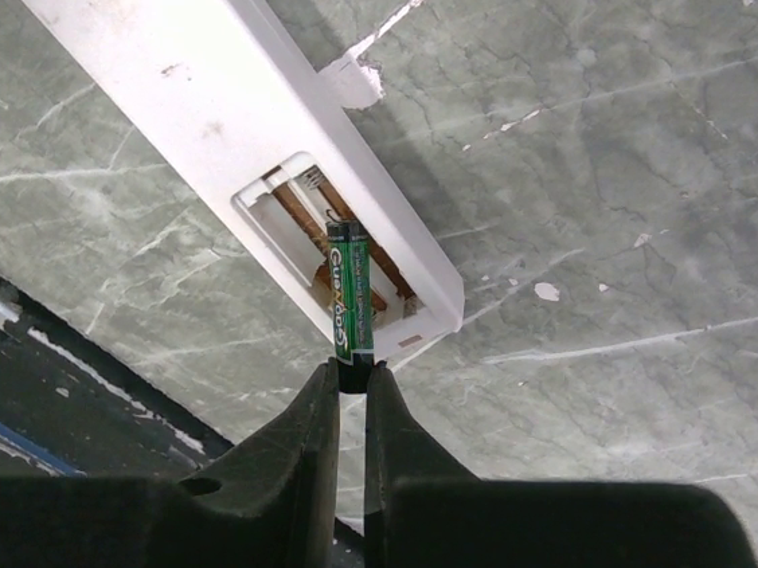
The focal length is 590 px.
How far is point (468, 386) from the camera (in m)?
0.195
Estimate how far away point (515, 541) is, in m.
0.031
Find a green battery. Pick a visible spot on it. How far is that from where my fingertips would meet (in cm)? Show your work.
Where the fingertips would meet: pixel (354, 376), depth ≈ 14.9 cm
Green battery: pixel (348, 255), depth ≈ 13.5 cm
Ahead = object depth - fingertip depth = 13.5 - 14.9 = -1.4 cm
Right of the fingertips ≈ -0.1 cm
Down from the fingertips ≈ -3.0 cm
Straight-line distance = sqrt(ahead^2 + right^2 + down^2) = sqrt((-1.4)^2 + (-0.1)^2 + (-3.0)^2) = 3.3 cm
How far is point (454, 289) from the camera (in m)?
0.152
